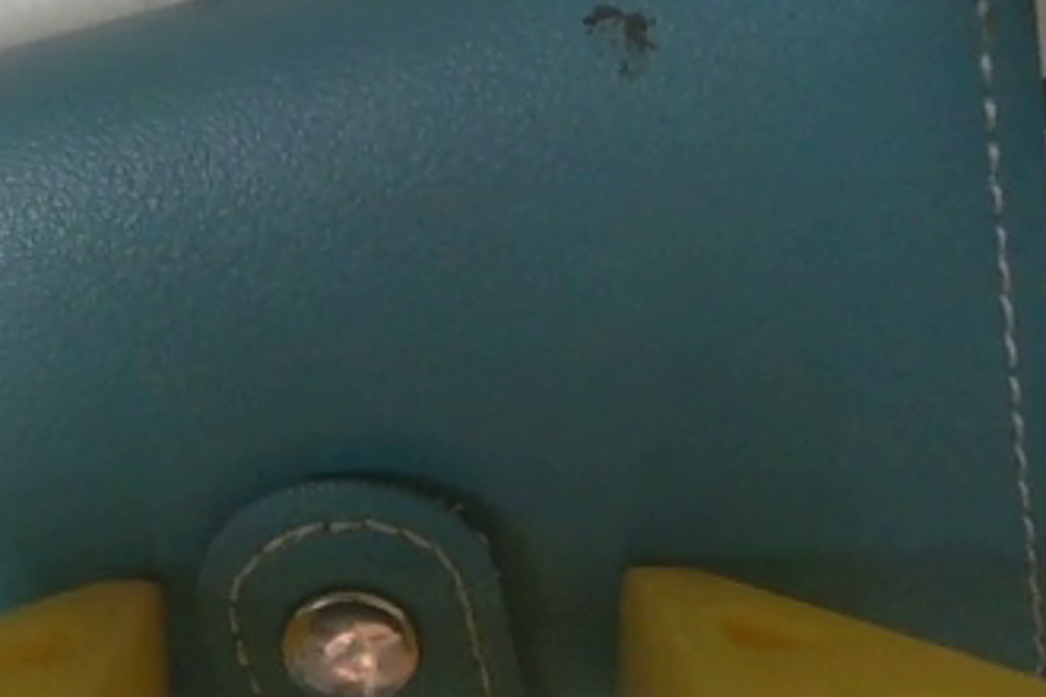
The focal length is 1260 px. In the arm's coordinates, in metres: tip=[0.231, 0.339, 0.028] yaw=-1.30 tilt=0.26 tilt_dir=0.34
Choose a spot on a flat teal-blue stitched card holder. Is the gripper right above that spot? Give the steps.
Flat teal-blue stitched card holder: pixel (302, 261)
Spot straight below the gripper: (391, 640)
Gap right in the image ≈ -0.006 m
Gap up in the image ≈ 0.031 m
Image right, in the arm's axes = (cos(yaw), sin(yaw)) = (cos(-1.30), sin(-1.30)) = (0.267, -0.964)
Image up, in the arm's axes = (-sin(yaw), cos(yaw)) = (0.964, 0.267)
Move = gap right · image right + gap up · image up = -0.006 · (0.267, -0.964) + 0.031 · (0.964, 0.267) = (0.028, 0.014) m
New position = tip + move = (0.231, 0.339) + (0.028, 0.014) = (0.259, 0.353) m
Distance to move = √(0.028² + 0.014²) = 0.031 m
Lined up (within 0.02 m)? 0.031 ≥ 0.02, so no
